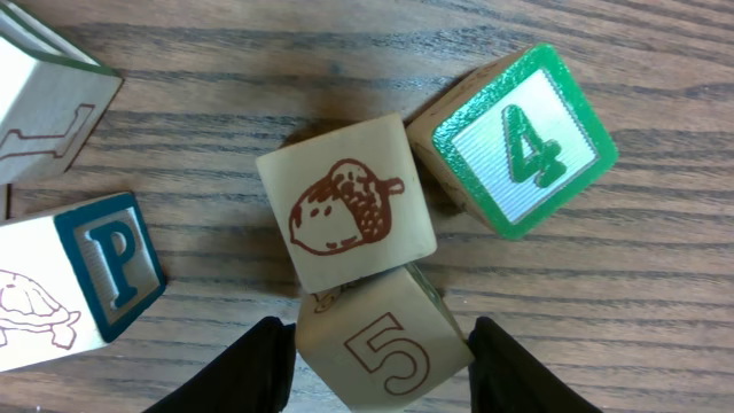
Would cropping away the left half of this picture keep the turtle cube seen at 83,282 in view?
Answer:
no
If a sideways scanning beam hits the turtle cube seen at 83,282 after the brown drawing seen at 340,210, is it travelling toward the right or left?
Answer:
left
